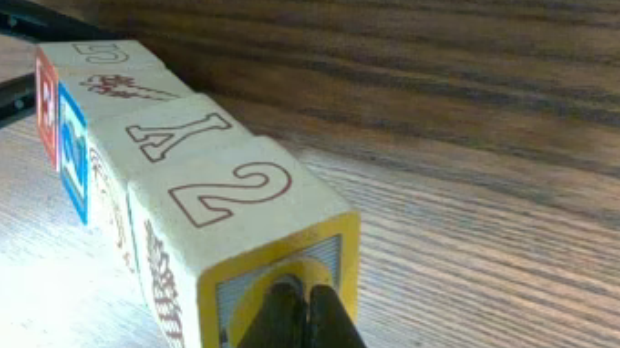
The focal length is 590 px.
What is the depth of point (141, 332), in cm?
22.7
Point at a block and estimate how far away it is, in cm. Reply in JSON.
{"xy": [243, 225], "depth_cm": 9.2}
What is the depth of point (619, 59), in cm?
10.5
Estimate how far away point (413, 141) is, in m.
0.135
